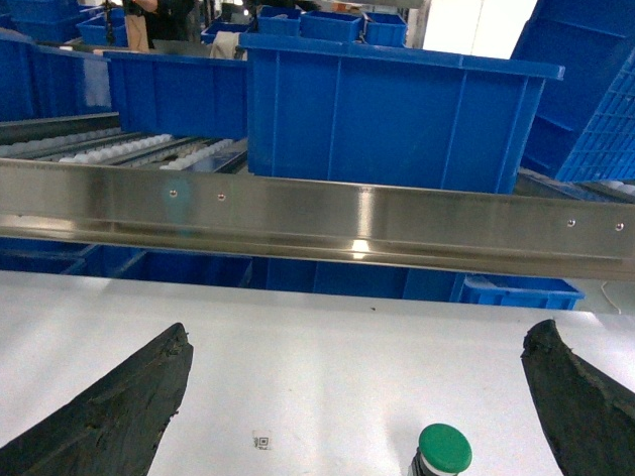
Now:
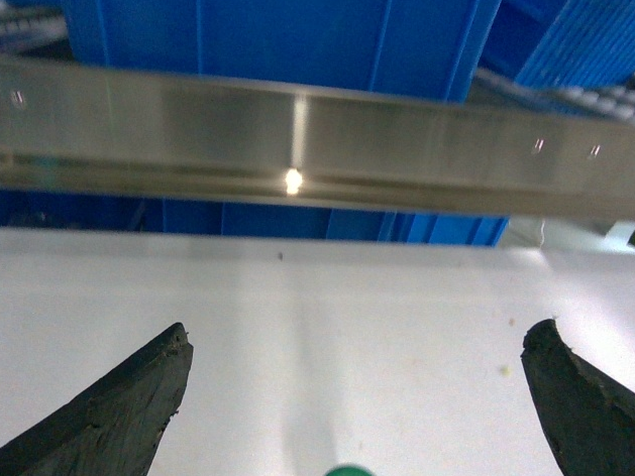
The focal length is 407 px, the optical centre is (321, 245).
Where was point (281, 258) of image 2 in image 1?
[373, 310]
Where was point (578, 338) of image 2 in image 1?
[631, 383]
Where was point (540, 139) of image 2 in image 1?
[572, 219]
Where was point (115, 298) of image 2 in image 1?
[257, 331]
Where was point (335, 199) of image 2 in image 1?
[416, 262]
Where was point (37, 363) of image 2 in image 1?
[212, 369]
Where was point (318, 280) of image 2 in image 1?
[403, 326]
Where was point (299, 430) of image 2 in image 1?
[396, 426]
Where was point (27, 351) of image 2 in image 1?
[205, 361]
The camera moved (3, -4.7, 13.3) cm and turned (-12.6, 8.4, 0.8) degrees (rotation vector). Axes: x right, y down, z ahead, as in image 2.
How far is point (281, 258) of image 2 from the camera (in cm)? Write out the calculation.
Match in image 1: (373, 310)
Lens distortion: small
Without the rotation = (373, 310) rotated by (12.6, -8.4, -0.8) degrees = (313, 219)
Disparity in y = 219 - 258 = -39 px
Pixels from centre = 219 - 245 = -26 px
Depth = (focal length * move down - pixels from centre * move ahead) / disparity = (407 * (-4.7) - (-26) * 13.3) / (-39) = (-1912.9 - (-345.8)) / (-39) = -1567.1 / (-39) = 40.2 cm
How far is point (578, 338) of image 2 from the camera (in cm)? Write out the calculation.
Match in image 1: (631, 383)
Lens distortion: small
Without the rotation = (631, 383) rotated by (12.6, -8.4, -0.8) degrees = (536, 278)
Disparity in y = 278 - 338 = -60 px
Pixels from centre = 278 - 245 = 33 px
Depth = (focal length * move down - pixels from centre * move ahead) / disparity = (407 * (-4.7) - 33 * 13.3) / (-60) = (-1912.9 - 438.9) / (-60) = -2351.8 / (-60) = 39.2 cm
